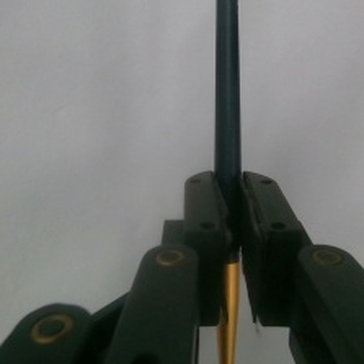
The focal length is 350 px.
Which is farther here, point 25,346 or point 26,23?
point 26,23

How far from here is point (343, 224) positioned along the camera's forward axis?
15.9 cm

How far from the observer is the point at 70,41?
142 millimetres

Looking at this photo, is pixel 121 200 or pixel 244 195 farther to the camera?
pixel 121 200

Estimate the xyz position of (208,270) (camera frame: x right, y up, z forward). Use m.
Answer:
(0.006, -0.019, 0.075)

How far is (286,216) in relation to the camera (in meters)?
0.080

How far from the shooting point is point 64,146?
0.461 feet

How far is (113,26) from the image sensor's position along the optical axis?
0.477ft

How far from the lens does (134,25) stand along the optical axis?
0.482 feet

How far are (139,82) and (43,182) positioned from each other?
0.182 ft

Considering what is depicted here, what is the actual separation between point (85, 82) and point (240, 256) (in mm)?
96

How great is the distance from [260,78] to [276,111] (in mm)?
16

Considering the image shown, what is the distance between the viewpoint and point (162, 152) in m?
0.147

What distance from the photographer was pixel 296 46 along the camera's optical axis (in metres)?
0.159

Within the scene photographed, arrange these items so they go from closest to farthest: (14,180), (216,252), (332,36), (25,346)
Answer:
(25,346) → (216,252) → (14,180) → (332,36)

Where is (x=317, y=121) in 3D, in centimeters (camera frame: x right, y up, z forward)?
(6.2, 2.8, 15.9)

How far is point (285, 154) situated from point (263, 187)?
69mm
